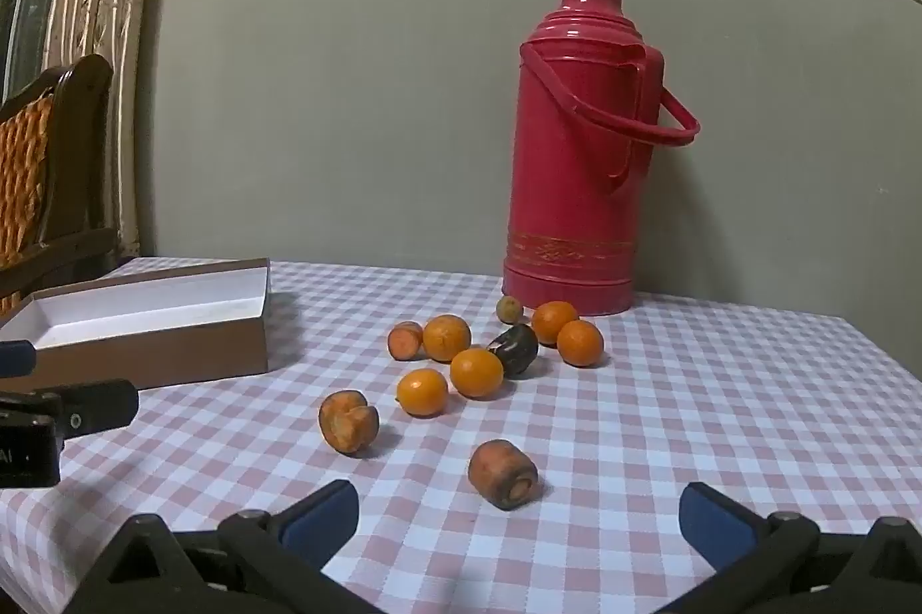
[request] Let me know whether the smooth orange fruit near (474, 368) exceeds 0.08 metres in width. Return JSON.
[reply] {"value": false}
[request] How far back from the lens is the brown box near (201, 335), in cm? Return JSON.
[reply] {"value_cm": 31.3}
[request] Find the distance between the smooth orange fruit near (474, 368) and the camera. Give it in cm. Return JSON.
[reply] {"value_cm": 33.0}
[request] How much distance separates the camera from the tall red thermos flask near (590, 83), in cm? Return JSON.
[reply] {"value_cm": 41.9}
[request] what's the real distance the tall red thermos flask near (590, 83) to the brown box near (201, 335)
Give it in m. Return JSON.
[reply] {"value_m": 0.407}
